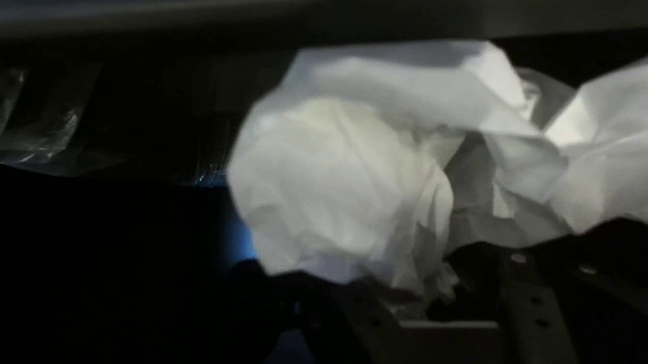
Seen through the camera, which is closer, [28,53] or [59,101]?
[28,53]

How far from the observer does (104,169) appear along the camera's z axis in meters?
0.320

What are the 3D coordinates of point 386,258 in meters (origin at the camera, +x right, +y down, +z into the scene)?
(0.017, 0.021, 0.104)

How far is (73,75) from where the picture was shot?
24.4 centimetres

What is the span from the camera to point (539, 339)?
8.0 cm

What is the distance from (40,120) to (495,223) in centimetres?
26.1

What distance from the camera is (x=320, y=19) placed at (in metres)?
0.076

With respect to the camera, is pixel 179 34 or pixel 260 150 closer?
pixel 179 34

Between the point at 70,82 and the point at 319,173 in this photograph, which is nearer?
the point at 319,173

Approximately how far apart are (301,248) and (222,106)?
1.281 feet

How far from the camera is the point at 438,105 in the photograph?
3.66 inches

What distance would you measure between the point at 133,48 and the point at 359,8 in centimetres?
4.8

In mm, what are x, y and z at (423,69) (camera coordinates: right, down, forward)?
(23, -26, 90)

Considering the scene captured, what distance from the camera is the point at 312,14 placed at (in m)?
0.075

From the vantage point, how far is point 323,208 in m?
0.100

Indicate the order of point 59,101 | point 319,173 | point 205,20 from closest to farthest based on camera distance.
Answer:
point 205,20
point 319,173
point 59,101

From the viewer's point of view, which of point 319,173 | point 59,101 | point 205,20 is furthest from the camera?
point 59,101

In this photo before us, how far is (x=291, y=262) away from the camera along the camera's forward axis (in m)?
0.107

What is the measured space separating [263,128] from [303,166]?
1.4cm

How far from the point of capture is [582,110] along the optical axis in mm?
101

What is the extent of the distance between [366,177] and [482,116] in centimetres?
3.1

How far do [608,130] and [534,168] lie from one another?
0.79 inches

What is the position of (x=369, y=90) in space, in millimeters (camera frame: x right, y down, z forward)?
(11, -23, 94)
